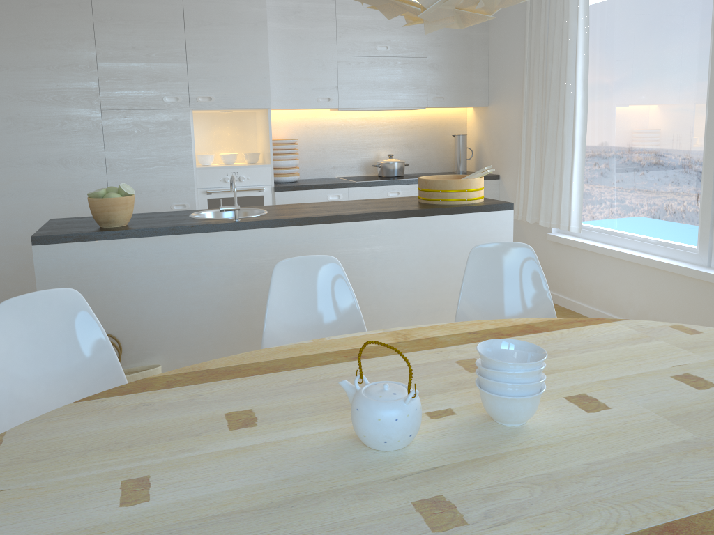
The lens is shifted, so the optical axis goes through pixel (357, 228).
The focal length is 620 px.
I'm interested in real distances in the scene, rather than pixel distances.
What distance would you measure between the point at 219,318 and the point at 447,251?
1237 mm

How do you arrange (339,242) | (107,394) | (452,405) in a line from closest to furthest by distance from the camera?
1. (452,405)
2. (107,394)
3. (339,242)

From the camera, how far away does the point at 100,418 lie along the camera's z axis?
142 cm

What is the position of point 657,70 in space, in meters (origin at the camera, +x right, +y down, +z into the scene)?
(1.86, -0.97, 3.81)

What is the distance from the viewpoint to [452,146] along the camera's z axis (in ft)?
19.3

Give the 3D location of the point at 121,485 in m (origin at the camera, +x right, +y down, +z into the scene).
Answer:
(-0.44, 0.48, 1.14)

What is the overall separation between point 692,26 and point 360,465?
3.44 meters

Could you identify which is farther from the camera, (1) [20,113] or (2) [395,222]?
(1) [20,113]

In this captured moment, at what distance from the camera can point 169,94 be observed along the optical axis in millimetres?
4442

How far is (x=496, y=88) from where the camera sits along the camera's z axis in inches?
211

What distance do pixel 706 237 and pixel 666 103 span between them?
33.6 inches

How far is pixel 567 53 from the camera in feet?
14.2

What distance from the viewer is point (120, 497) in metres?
1.11

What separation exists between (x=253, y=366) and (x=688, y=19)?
329 cm

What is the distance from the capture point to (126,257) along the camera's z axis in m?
2.79

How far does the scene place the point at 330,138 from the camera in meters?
5.49

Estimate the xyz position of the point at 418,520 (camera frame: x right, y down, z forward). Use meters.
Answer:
(0.10, 0.48, 1.02)

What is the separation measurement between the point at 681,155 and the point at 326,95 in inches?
104

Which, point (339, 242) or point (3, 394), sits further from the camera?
point (339, 242)

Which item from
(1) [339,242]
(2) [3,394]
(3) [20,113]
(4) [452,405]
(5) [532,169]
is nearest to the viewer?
(4) [452,405]

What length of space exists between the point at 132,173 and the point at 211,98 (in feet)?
2.60

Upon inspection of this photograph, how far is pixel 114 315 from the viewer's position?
9.22ft
